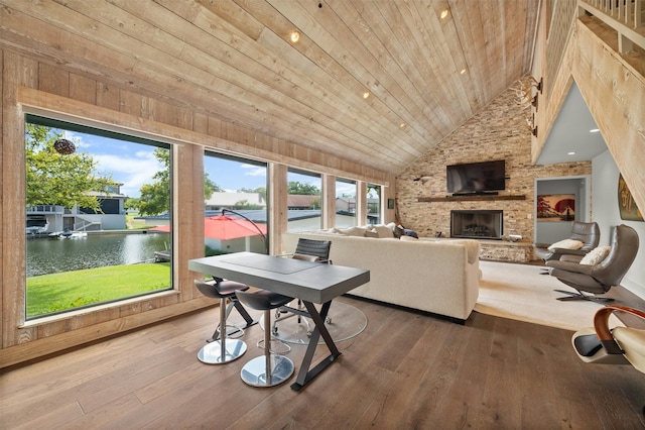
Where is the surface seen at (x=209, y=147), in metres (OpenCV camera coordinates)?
(-1.56, -0.92, 3.57)

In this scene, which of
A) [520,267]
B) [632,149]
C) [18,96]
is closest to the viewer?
[632,149]

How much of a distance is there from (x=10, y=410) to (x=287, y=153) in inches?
163

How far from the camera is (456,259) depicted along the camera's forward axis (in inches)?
115

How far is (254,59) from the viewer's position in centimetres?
287

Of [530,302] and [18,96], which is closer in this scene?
[18,96]

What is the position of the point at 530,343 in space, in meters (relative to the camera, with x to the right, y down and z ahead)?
(2.01, 1.24, 2.51)

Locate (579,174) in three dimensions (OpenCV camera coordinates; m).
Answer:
(6.06, -0.96, 6.11)

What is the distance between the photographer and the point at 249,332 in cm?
280

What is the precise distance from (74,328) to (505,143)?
9.42m

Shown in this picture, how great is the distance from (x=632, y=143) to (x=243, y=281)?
247 centimetres

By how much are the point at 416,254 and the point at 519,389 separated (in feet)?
5.05

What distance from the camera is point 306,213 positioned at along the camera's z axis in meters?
5.68

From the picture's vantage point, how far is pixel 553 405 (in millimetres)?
1717

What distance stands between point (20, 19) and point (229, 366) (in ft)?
10.1

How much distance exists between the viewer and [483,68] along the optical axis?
212 inches

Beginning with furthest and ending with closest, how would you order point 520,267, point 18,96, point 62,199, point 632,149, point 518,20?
point 520,267, point 518,20, point 62,199, point 18,96, point 632,149

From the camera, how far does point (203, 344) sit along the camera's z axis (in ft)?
8.35

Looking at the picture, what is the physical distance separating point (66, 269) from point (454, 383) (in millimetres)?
3762

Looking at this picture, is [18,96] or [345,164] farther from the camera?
[345,164]

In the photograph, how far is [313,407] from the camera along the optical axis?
173 centimetres

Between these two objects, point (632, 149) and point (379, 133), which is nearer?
point (632, 149)

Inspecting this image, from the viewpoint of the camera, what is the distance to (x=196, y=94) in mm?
3016
